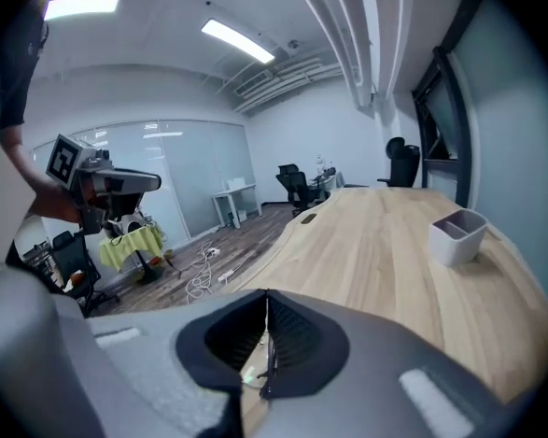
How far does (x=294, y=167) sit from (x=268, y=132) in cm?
202.9

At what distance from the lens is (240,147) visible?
3512 mm

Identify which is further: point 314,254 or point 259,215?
point 259,215

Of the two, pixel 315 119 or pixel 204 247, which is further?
pixel 315 119

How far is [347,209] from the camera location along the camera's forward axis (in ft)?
1.918

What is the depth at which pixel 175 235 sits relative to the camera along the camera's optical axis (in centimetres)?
235.3

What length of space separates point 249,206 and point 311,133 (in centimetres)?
239.0

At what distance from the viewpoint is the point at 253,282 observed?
0.909 feet

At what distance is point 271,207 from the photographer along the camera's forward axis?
403.0 centimetres

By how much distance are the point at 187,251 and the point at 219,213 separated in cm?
114.1

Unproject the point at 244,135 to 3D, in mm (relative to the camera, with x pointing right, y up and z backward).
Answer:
(-825, 2348, -3575)

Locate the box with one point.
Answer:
(458, 236)

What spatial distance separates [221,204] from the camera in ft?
10.121

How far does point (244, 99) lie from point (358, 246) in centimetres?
448.6

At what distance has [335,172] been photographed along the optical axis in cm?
261.4

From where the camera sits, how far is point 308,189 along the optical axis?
2.318 meters

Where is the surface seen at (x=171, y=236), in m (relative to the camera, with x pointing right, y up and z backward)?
(-1.936, -0.337, -2.277)
